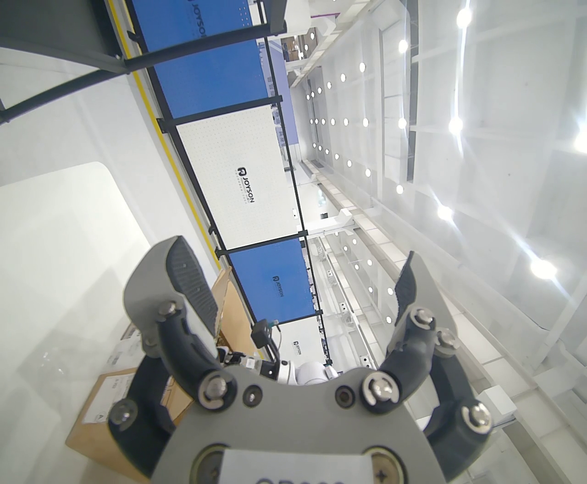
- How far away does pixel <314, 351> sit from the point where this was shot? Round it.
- About 418 centimeters.
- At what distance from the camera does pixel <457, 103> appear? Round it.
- About 316 centimeters.
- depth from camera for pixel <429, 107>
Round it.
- About 365 centimeters.
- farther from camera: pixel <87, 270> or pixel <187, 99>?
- Pixel <187, 99>.
